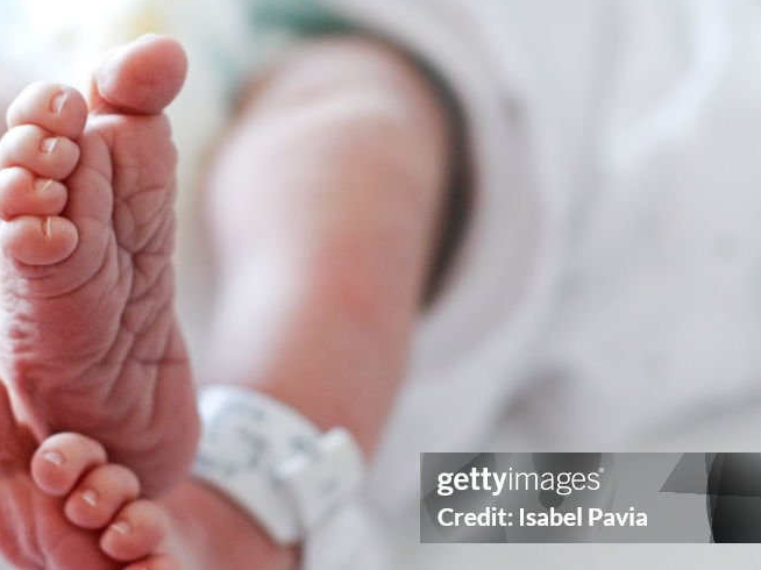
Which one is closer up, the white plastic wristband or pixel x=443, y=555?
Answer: white plastic wristband
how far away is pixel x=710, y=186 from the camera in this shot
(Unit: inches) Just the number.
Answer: 19.5
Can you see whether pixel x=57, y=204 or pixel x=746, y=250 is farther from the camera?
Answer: pixel x=746, y=250
